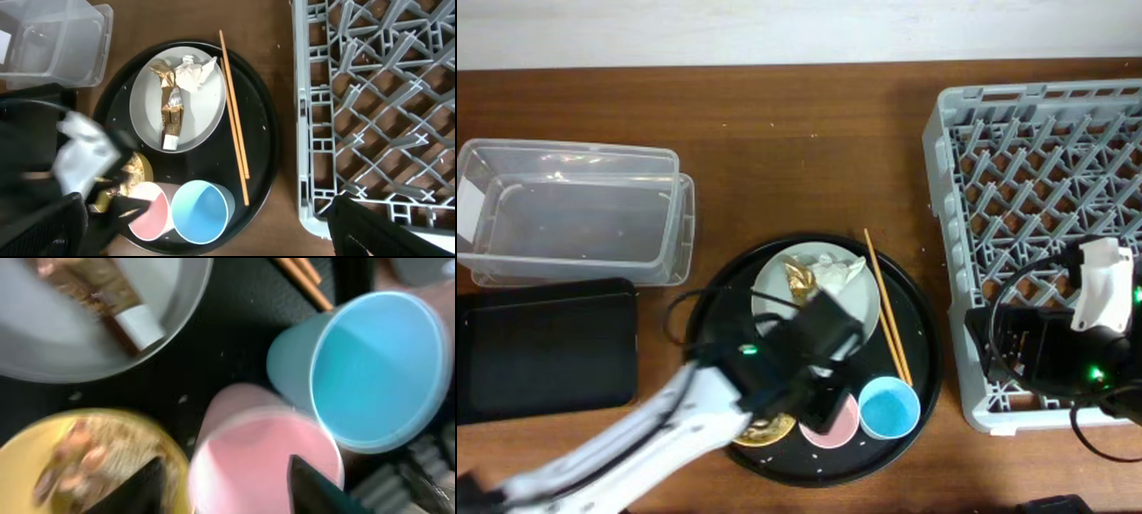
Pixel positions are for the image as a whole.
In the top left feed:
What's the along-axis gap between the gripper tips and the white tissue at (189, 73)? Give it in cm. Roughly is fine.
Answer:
33 cm.
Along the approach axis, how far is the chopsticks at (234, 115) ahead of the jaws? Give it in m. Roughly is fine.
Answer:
0.30 m.
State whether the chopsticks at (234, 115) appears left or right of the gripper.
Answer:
Right.
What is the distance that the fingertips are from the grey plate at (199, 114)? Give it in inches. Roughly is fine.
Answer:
14 in.
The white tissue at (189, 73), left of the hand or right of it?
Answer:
Left.
